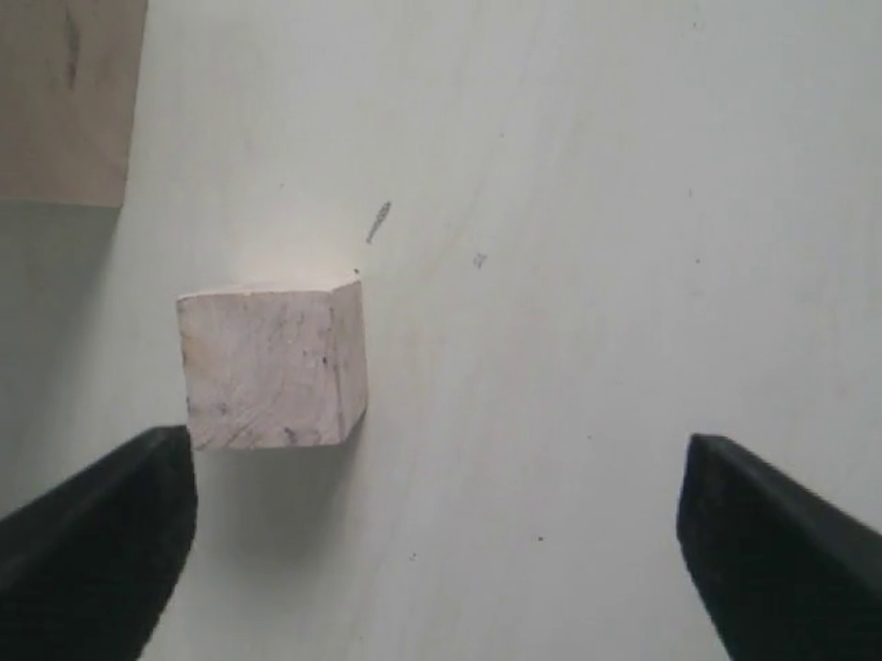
Follow the gripper's pointing line: does it get within 5 centimeters of the pale cube seen at (69, 97)? True or false?
false

Follow the gripper's pointing line: does it get within 3.2 centimeters of the small cube seen at (268, 365)? True or false?
false

how far do the fingers have to go forward to get to the small cube seen at (268, 365)
Answer in cm. Leave out the unit.
5.0

Would the hand remain short of the pale cube seen at (69, 97) following a 13 centimeters forward move along its axis? True or false?
false

